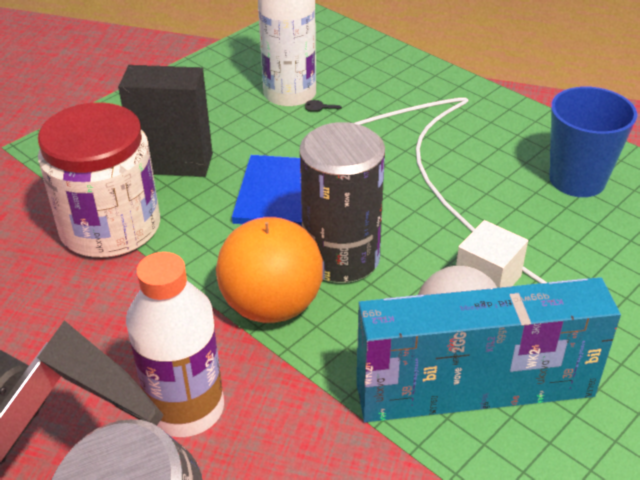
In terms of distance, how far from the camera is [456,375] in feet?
2.024

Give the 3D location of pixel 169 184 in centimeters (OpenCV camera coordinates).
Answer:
(-14.3, -5.3, 84.7)

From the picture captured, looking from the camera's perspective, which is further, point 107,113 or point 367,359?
point 107,113

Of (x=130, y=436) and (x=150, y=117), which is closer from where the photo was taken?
(x=130, y=436)

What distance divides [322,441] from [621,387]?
227 millimetres

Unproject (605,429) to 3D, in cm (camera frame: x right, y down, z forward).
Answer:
(20.3, 13.5, 63.4)

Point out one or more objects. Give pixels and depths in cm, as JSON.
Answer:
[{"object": "key", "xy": [319, 106], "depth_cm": 93.7}, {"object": "bottle", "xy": [175, 346], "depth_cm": 57.1}]

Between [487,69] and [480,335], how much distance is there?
1738 millimetres

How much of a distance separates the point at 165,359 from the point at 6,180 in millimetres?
369

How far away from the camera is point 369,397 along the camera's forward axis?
62.1 centimetres

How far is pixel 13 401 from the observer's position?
0.546m

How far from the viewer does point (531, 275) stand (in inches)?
29.40

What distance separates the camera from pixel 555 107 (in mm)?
806

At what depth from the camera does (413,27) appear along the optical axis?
2.392 m

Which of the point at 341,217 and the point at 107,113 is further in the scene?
the point at 107,113

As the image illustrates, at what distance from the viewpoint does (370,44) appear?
103.8 centimetres

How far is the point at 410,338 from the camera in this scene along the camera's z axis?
58.5 cm

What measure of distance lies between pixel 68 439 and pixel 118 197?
201 mm
